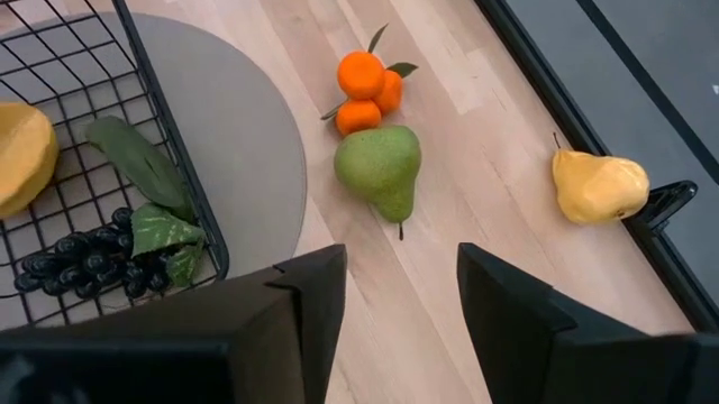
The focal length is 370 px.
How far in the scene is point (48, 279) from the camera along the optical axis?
0.274 metres

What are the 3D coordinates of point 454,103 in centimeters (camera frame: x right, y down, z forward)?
(10.5, -11.2, 41.2)

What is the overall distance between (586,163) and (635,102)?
140.9cm

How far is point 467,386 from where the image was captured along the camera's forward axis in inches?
13.17

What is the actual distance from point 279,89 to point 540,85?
300mm

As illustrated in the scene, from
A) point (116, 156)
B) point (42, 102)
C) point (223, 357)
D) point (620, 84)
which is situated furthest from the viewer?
point (620, 84)

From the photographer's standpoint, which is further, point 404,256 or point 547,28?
point 547,28

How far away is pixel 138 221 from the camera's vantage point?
28.5 cm

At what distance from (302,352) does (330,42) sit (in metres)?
0.405

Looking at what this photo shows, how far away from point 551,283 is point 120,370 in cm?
40.7

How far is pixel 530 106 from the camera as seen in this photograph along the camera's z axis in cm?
42.5

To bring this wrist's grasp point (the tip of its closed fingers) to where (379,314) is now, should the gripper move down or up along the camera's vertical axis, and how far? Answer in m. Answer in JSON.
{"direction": "down", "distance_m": 0.087}

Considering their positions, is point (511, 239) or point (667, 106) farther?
point (667, 106)

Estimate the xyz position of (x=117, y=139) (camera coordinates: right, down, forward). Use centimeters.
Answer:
(-21.7, -5.5, 31.9)

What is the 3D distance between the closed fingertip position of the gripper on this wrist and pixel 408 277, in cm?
25.3

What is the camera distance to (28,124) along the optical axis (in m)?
0.302

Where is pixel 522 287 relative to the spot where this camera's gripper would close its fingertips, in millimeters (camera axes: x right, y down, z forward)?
(23, -1, -34)

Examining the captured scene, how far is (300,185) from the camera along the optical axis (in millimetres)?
364

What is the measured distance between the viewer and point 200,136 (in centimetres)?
36.4

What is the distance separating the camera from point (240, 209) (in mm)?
350

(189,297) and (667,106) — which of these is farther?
(667,106)

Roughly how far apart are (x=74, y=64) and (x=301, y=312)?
441mm

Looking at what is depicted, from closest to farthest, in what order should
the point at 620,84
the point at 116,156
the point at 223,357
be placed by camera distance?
the point at 223,357
the point at 116,156
the point at 620,84

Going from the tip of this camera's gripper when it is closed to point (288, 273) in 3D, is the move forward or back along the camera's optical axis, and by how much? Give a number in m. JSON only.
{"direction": "back", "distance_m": 0.029}

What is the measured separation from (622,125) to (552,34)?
454mm

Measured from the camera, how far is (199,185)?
0.722 ft

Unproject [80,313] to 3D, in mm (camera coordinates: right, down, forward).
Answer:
(-242, 96, 308)
